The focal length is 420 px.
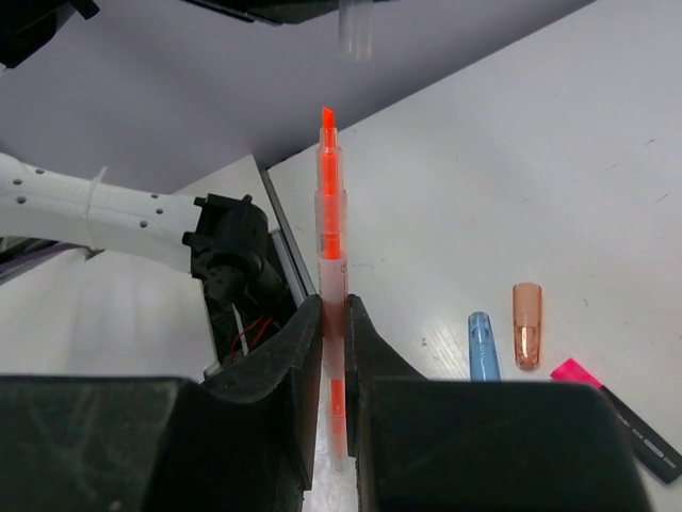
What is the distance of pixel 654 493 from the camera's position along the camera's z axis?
30.4 centimetres

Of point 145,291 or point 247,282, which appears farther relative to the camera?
point 145,291

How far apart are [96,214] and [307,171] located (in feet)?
1.074

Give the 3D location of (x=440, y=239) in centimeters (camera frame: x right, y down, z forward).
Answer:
(10.7, -1.6, 49.5)

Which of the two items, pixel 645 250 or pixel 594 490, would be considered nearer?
pixel 594 490

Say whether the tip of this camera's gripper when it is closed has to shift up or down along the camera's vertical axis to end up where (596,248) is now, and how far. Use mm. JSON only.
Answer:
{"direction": "up", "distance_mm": 24}

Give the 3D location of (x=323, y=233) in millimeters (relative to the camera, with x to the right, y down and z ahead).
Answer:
(-9, -6, 134)

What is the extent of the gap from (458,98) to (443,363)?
419 millimetres

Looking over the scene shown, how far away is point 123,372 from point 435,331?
1.290 feet

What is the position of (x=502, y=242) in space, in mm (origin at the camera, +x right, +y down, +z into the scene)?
(170, -11, 467)

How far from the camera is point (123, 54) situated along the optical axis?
53.8 cm

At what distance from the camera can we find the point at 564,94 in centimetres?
57.4

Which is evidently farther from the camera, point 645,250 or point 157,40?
point 157,40

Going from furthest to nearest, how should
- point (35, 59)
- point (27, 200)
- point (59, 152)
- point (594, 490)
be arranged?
point (59, 152) > point (35, 59) > point (27, 200) > point (594, 490)

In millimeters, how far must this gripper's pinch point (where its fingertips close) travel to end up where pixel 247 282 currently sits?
300

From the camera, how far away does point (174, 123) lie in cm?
62.3

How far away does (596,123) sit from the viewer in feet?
1.726

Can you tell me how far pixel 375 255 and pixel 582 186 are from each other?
25.2 centimetres

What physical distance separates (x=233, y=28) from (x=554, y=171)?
46.0cm

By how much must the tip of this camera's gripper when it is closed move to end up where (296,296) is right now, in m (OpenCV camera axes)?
(-0.059, 0.033, 0.361)

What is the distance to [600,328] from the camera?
383mm

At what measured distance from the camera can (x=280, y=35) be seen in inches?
23.38

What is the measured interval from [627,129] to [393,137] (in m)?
0.301

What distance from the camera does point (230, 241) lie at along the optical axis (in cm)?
39.7

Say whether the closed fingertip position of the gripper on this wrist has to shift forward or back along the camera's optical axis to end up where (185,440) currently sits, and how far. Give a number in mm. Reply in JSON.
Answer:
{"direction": "back", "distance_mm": 116}

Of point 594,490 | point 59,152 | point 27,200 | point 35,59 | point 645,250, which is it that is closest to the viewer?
point 594,490

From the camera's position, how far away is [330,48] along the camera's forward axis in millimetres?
633
